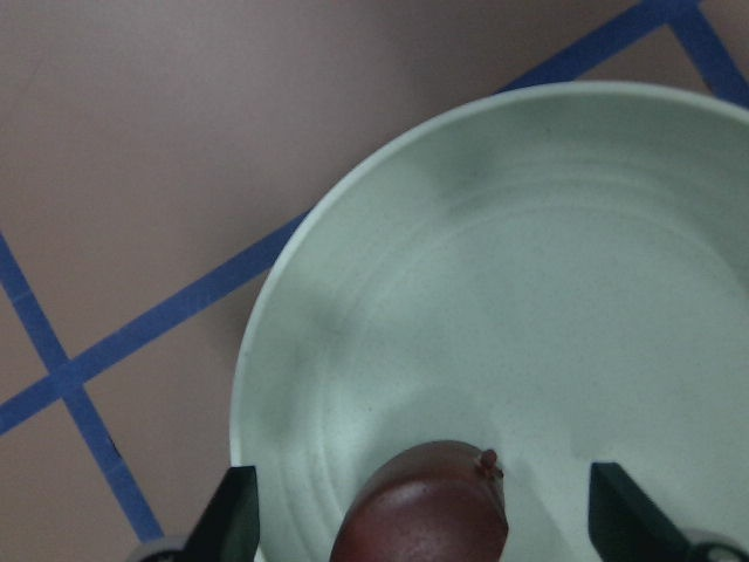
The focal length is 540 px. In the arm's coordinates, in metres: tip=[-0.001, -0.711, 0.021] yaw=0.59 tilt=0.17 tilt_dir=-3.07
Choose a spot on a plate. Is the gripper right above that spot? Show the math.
Plate: at (519, 283)
Where the gripper would land: (419, 477)
Error right in the picture ~ 0.031 m
Error up in the picture ~ 0.057 m
Picture right, in the arm's axes = (cos(yaw), sin(yaw)) = (cos(0.59), sin(0.59)) = (0.831, 0.556)
Picture up, in the arm's axes = (-sin(yaw), cos(yaw)) = (-0.556, 0.831)
Move = error right * picture right + error up * picture up = 0.031 * (0.831, 0.556) + 0.057 * (-0.556, 0.831) = (-0.006, 0.065) m
New position = tip + move = (-0.001, -0.711) + (-0.006, 0.065) = (-0.007, -0.646) m
Length of the move = sqrt((-0.006)**2 + 0.065**2) = 0.065 m
Lined up (within 0.02 m)? 0.065 >= 0.02, so no
